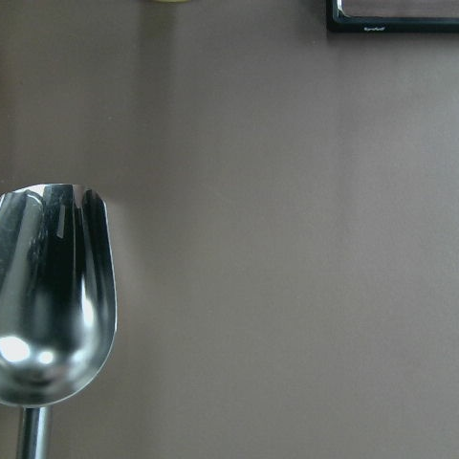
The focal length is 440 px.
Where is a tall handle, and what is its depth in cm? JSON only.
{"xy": [32, 445], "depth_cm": 27.4}
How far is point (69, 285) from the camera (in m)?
0.30
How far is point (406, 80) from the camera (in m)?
0.34
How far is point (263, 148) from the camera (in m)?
0.33
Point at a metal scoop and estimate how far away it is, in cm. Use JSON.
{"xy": [39, 317], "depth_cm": 29.9}
